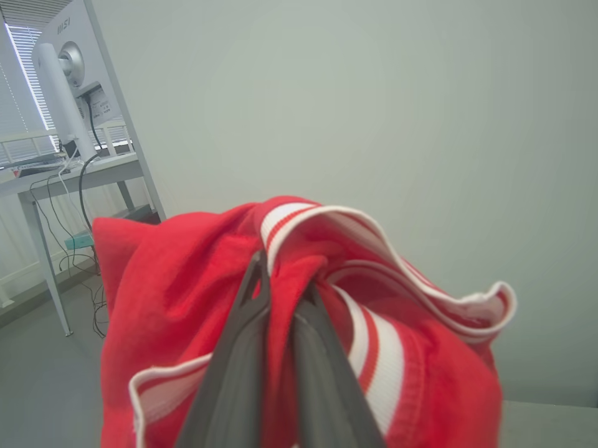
Operator: Compute the depth of the spot at (x=357, y=39) in camera coordinates. Roughly is fine.
Robot: 49 cm
Operator: Which is the more distant of the spot at (x=70, y=350) and the spot at (x=369, y=142)?
Robot: the spot at (x=70, y=350)
Operator: How far off is the spot at (x=190, y=193) from whoever took this picture? Roughly is fine.
Robot: 70 cm
Operator: How far is the spot at (x=38, y=114) from me, looking through this camera? Roughly is fine.
Robot: 157 cm
Operator: Compute the norm of the vector from the spot at (x=190, y=193) to the spot at (x=70, y=350). Roughly is fine.
Robot: 99 cm
Operator: Calculate the distance from the spot at (x=357, y=39) to the spot at (x=451, y=56). Roughly is fine.
Robot: 14 cm
Operator: From the camera, how far is the spot at (x=382, y=84)? Roughly is fine.
Robot: 50 cm
Operator: Where along the depth axis is the spot at (x=451, y=56), counting from the camera? Roughly is fine.
Robot: 46 cm
